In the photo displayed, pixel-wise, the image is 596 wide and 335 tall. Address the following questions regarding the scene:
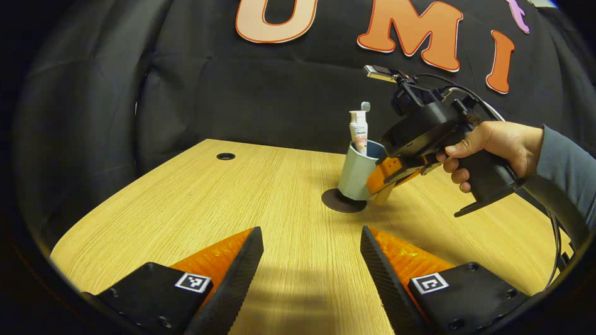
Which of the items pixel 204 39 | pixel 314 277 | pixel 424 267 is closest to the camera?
pixel 424 267

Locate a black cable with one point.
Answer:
(464, 92)

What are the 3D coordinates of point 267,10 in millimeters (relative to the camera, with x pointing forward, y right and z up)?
(459, -115, 579)

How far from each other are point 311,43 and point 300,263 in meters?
0.654

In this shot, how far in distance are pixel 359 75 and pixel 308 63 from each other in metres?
0.173

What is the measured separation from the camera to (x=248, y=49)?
543 millimetres

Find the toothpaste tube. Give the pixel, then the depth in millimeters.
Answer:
(358, 130), 319 millimeters

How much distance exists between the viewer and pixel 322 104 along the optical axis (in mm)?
627

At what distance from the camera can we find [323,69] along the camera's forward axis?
56.2 cm

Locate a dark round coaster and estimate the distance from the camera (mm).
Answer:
(342, 202), 449 mm

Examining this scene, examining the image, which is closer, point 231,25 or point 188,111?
point 231,25

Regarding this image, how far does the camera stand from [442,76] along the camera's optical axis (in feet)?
1.651

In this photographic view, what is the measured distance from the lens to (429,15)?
14.77 inches

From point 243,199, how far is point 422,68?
2.345ft

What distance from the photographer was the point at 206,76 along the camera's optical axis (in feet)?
1.965

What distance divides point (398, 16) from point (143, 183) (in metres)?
0.946

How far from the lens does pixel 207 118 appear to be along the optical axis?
0.682 m

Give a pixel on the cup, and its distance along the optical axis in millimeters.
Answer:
(355, 174), 357 millimeters

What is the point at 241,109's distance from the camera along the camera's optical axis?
658mm

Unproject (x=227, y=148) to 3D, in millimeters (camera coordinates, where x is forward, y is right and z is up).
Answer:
(687, -255, 75)

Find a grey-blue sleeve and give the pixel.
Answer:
(574,174)
